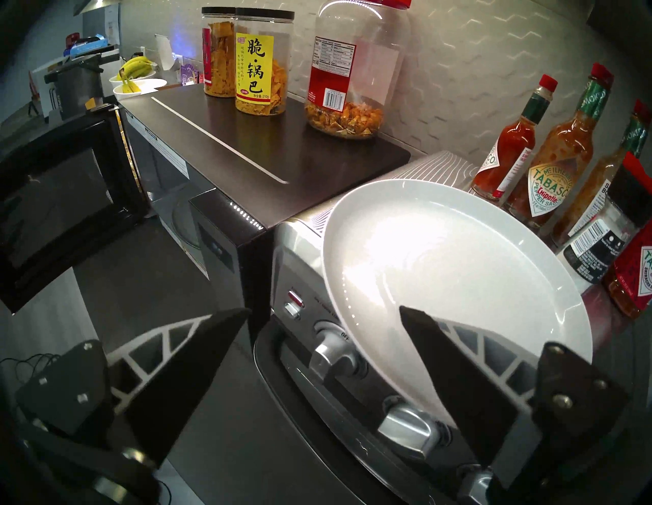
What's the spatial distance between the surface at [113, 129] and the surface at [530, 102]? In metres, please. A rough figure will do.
0.68 m
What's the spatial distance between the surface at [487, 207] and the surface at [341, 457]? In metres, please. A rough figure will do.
0.23 m
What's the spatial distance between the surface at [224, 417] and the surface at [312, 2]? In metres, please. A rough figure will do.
0.79 m
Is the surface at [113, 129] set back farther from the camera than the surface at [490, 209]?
yes
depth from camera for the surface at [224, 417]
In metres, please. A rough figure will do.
0.35 m
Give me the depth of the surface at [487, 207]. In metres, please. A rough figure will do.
0.20 m
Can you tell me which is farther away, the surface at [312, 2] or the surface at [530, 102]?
the surface at [312, 2]
